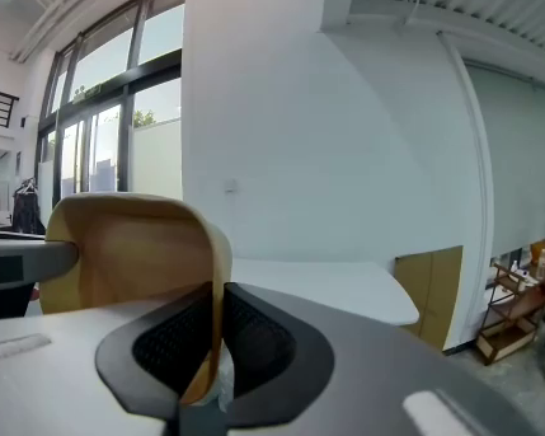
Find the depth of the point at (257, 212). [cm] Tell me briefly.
Maybe 126.6 cm.
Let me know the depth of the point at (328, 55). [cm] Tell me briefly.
109.3 cm from the camera.
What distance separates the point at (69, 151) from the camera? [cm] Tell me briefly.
Approximately 169.5 cm.
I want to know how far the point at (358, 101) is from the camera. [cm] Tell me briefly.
About 112.7 cm.
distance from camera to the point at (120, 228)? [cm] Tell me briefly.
About 12.8 cm.
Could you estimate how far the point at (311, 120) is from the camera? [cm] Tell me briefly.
About 116.5 cm from the camera.
